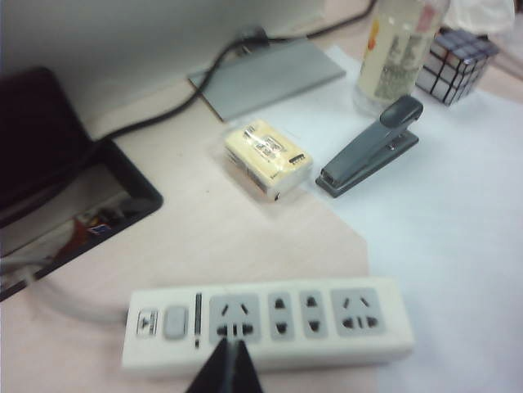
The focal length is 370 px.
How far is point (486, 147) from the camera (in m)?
0.419
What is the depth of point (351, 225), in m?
0.348
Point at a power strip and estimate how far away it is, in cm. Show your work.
Pixel: (265, 325)
Endpoints: (125, 334), (408, 317)
Span in the image = √((408 - 125)² + (334 - 317)²) = 284 px
Real span ≈ 19.5 cm
Depth = focal length × real span / span in the image = 370 × 19.5 / 284 = 25.4 cm
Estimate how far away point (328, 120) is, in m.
0.430
